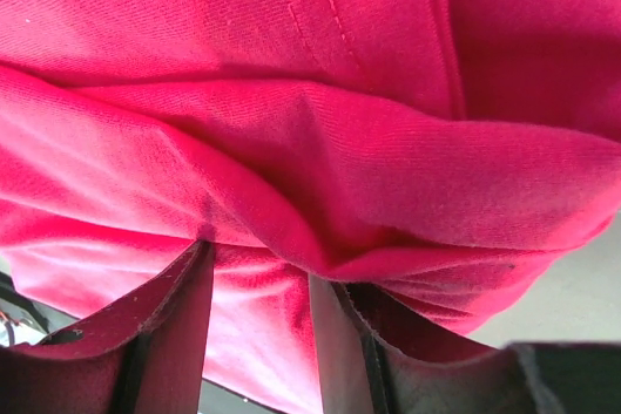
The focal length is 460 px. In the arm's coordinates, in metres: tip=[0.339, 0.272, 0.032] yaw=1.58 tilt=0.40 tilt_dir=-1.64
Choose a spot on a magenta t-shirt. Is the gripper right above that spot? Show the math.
Magenta t-shirt: at (284, 75)
Where the gripper would land: (260, 246)
Error right in the picture ≈ 0.009 m
Error up in the picture ≈ 0.073 m
Picture right, in the arm's axes = (cos(yaw), sin(yaw)) = (cos(1.58), sin(1.58)) = (-0.009, 1.000)
Picture up, in the arm's axes = (-sin(yaw), cos(yaw)) = (-1.000, -0.009)
Move = error right × picture right + error up × picture up = 0.009 × (-0.009, 1.000) + 0.073 × (-1.000, -0.009) = (-0.073, 0.008) m
New position = tip + move = (0.339, 0.272) + (-0.073, 0.008) = (0.266, 0.280) m
Distance to move = √((-0.073)² + 0.008²) = 0.073 m
Lined up (within 0.02 m)? 0.073 ≥ 0.02, so no
